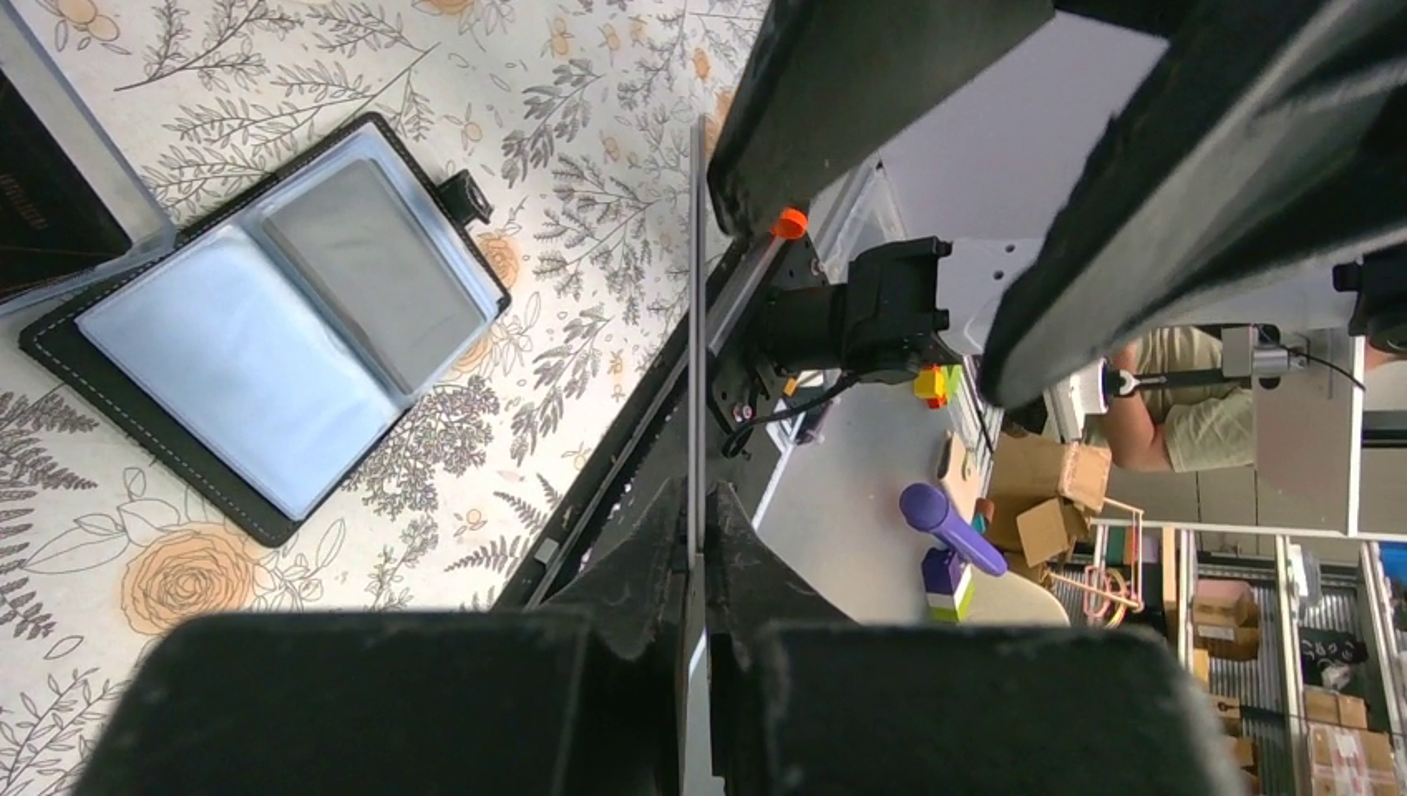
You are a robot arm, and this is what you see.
max dimension of the card holder @ (236, 352): 15.5 cm
the card holder @ (236, 352) depth (from camera): 25.4 cm
